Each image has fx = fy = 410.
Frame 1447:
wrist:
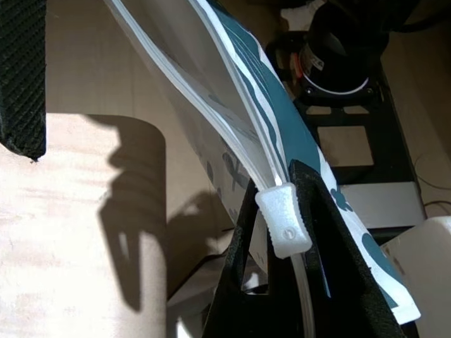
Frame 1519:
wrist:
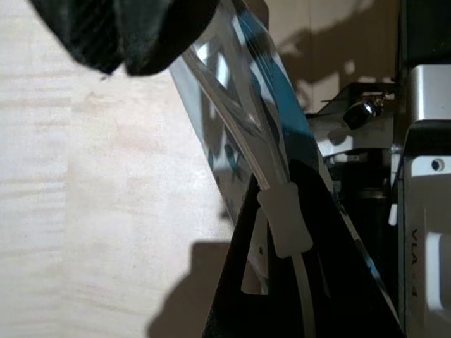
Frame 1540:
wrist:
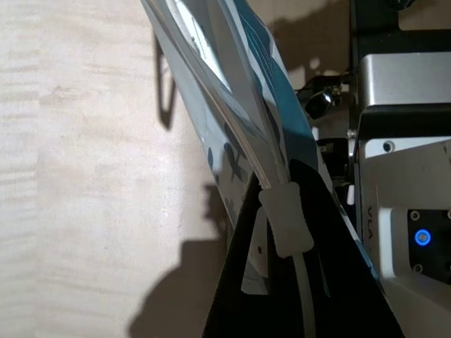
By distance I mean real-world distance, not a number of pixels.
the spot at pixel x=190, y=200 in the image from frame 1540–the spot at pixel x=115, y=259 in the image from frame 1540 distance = 7cm
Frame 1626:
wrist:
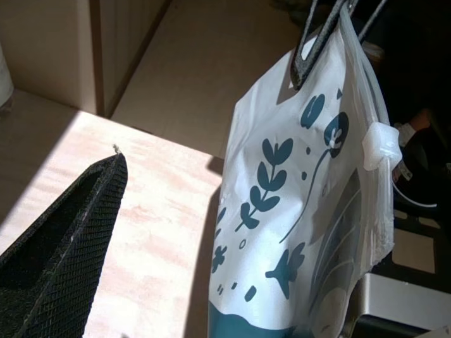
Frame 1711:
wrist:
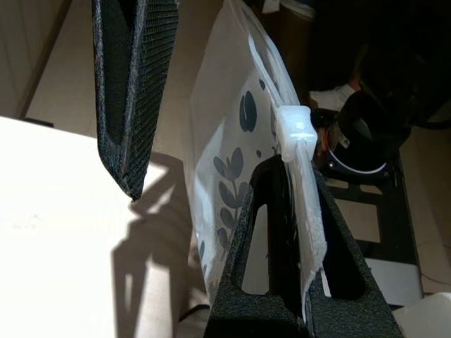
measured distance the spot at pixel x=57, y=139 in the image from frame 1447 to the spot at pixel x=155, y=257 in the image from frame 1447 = 12cm
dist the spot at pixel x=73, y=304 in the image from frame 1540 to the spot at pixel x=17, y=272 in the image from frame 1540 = 4cm
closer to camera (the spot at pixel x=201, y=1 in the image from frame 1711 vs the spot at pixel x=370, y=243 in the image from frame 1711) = The spot at pixel x=370, y=243 in the image from frame 1711
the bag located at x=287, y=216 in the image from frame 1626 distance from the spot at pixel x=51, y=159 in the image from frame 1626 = 28cm
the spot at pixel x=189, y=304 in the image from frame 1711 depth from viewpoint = 30cm
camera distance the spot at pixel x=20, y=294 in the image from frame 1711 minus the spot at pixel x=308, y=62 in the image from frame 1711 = -113cm
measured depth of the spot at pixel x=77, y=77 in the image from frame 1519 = 29cm
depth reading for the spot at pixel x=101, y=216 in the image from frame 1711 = 32cm
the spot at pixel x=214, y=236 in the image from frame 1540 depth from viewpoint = 30cm
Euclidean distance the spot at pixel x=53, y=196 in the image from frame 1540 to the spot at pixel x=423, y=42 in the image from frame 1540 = 36cm
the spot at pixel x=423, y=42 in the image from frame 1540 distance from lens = 40cm
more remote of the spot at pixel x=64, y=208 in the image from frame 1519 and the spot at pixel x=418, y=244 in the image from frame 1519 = The spot at pixel x=418, y=244 in the image from frame 1519
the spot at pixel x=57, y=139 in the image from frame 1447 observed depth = 31cm
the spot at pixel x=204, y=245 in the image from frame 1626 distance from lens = 35cm
